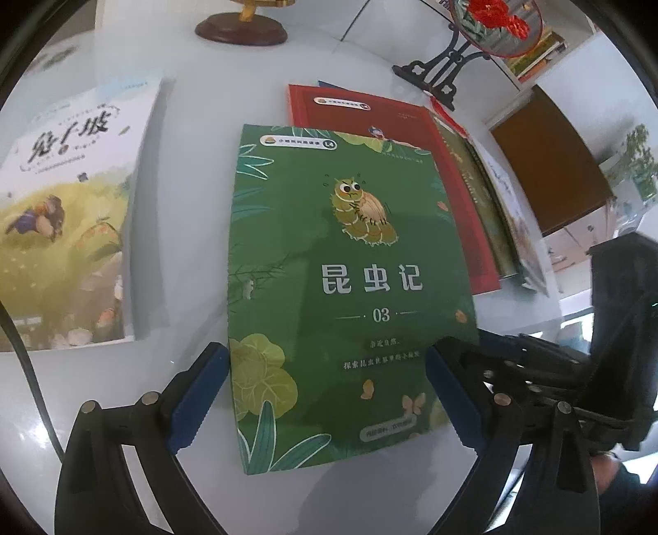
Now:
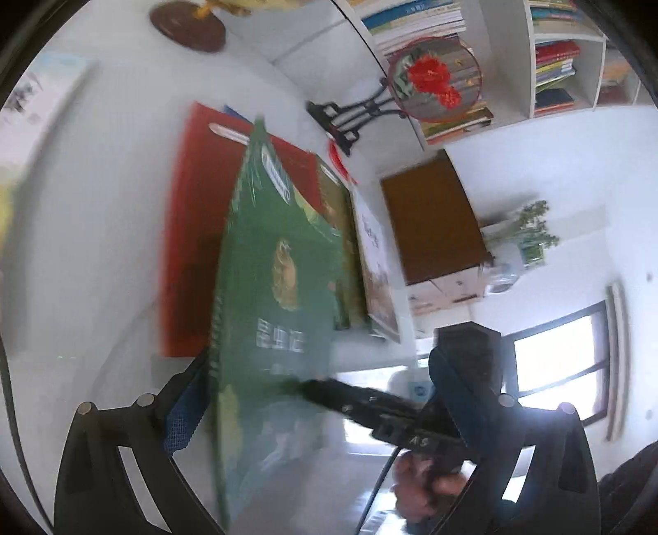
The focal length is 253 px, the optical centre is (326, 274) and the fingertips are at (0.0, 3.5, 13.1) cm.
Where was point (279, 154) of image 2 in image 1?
[387, 110]
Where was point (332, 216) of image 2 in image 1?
[462, 162]
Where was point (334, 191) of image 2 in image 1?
[455, 141]
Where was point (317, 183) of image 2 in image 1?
[439, 134]
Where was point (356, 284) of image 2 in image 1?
[502, 230]
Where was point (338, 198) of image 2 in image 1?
[461, 147]
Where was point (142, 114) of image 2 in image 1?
[238, 105]
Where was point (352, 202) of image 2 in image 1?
[475, 149]
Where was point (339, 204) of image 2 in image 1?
[464, 152]
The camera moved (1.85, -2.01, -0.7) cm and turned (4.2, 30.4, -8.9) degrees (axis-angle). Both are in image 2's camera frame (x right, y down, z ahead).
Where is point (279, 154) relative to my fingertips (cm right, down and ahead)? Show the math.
Same point in image 1: (387, 110)
Lens distortion: too large to triangulate
Depth ≈ 24.2 cm
Right of the camera ≈ -4.9 cm
Down from the camera ≈ -12.5 cm
Offset = (right, down, depth) − fingertips = (-4.9, -12.5, 24.2) − (0.0, 3.5, 13.1) = (-4.9, -16.0, 11.1) cm
Is that point where the fingertips would close? no
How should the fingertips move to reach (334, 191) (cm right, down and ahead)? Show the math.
Same point in image 1: (455, 141)
Lens distortion: too large to triangulate
Depth ≈ 32.9 cm
Right of the camera ≈ 1.0 cm
Down from the camera ≈ -11.1 cm
Offset = (right, down, depth) − fingertips = (1.0, -11.1, 32.9) − (0.0, 3.5, 13.1) = (1.0, -14.6, 19.8) cm
Is that point where the fingertips would close? no
